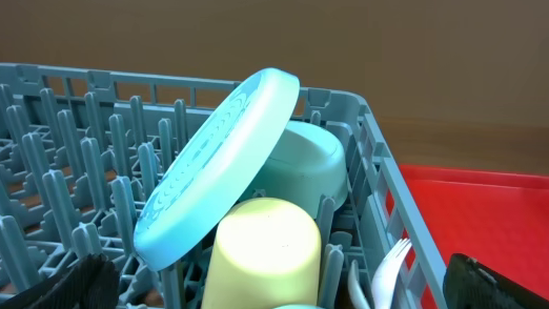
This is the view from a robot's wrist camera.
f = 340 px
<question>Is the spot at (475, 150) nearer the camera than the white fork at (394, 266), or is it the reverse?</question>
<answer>The white fork at (394, 266), it seems.</answer>
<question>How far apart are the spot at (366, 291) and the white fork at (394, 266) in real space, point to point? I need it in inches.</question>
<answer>That's roughly 2.5 in.</answer>
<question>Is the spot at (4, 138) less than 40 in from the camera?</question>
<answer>yep</answer>
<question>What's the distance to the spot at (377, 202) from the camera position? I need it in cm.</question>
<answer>Roughly 30.1 cm from the viewpoint.</answer>
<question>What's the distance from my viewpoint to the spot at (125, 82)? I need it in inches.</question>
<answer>It's roughly 16.9 in from the lens.</answer>
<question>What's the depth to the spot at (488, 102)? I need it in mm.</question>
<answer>The camera is 605 mm from the spot at (488, 102).</answer>
